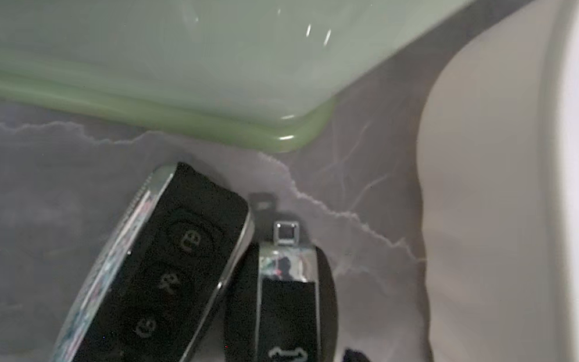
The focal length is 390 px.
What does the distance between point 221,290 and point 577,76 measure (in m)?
0.088

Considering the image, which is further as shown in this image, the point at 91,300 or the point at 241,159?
the point at 241,159

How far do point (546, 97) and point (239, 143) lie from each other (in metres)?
0.078

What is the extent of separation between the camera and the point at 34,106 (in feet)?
0.353

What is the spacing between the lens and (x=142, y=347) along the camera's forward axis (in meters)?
0.100

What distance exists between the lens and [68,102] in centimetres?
10.7

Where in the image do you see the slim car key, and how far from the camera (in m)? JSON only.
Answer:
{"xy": [278, 343], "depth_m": 0.107}

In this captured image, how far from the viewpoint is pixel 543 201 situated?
7.4 cm

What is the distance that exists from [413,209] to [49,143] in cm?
11.7

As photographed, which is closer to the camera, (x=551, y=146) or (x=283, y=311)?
(x=551, y=146)

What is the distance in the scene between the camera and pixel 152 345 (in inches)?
3.95

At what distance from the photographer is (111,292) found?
9.6 centimetres

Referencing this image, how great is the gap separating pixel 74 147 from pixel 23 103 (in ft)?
0.064

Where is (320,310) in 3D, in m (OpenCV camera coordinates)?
(0.007, 0.033, 0.112)

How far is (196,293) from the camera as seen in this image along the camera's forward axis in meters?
0.103

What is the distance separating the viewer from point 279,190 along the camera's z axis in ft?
0.412

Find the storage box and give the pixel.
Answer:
[497, 222]

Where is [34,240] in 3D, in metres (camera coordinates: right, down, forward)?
(-0.076, 0.017, 0.108)

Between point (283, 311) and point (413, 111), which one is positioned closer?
point (283, 311)
